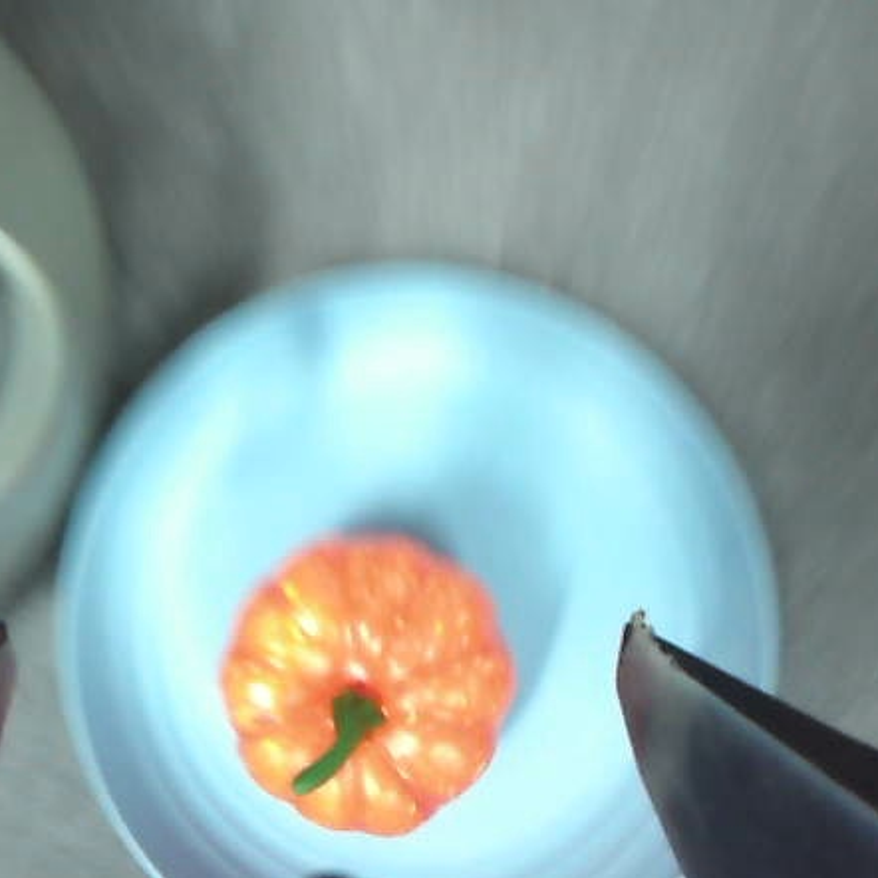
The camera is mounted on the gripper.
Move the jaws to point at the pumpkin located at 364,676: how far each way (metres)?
0.012 metres to the right, 0.055 metres down.

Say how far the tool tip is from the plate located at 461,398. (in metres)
0.164 metres.

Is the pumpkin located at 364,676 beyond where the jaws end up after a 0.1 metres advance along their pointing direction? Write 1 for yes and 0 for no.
0

